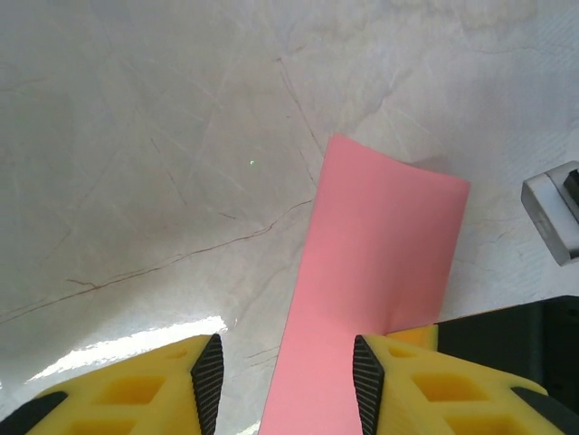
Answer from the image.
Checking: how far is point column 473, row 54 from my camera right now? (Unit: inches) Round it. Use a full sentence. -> Point column 473, row 54 is at a depth of 8 inches.
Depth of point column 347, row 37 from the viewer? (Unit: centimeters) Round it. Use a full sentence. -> Point column 347, row 37 appears at a camera distance of 14 centimeters.
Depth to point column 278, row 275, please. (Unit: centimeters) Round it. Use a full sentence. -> The depth of point column 278, row 275 is 14 centimeters.
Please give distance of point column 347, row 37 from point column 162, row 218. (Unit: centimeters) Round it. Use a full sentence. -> The segment joining point column 347, row 37 and point column 162, row 218 has a length of 10 centimeters.
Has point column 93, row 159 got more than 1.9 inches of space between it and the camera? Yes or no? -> Yes
